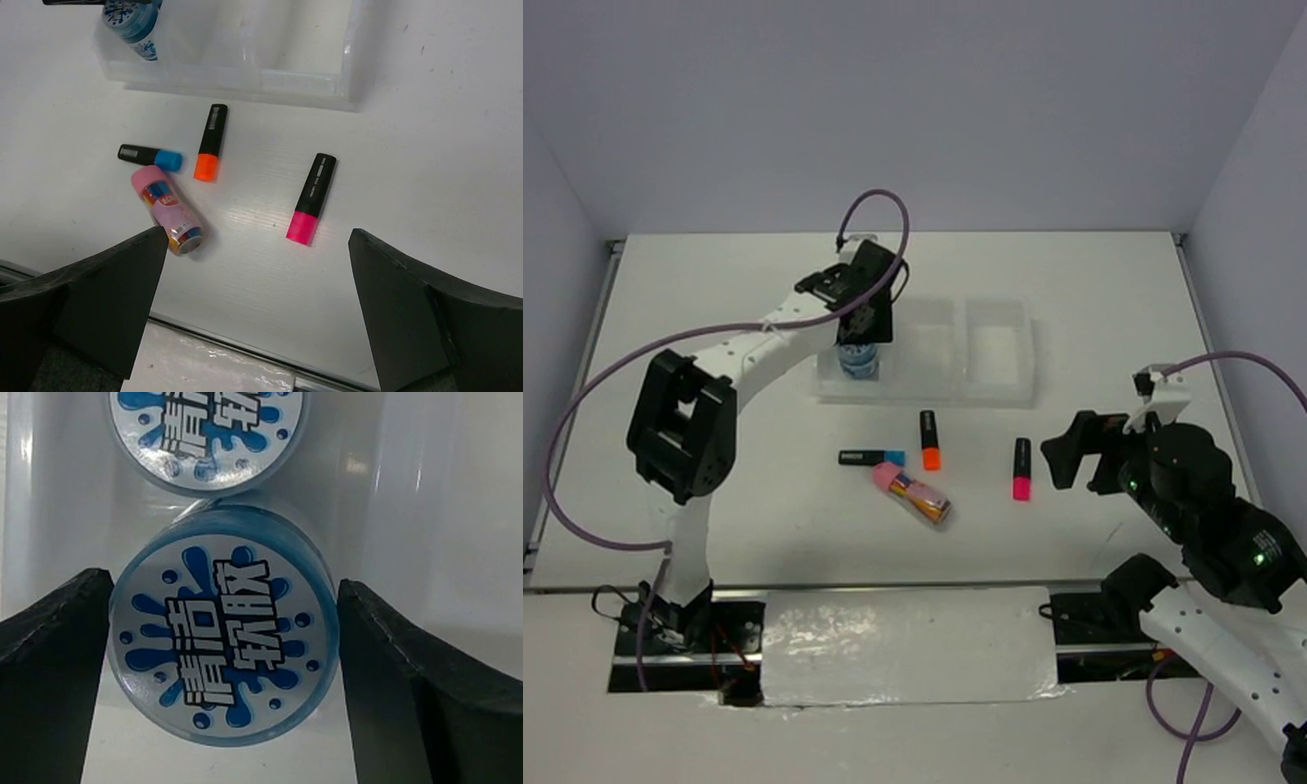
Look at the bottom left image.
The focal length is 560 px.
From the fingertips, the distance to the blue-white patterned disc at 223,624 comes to 10 mm.
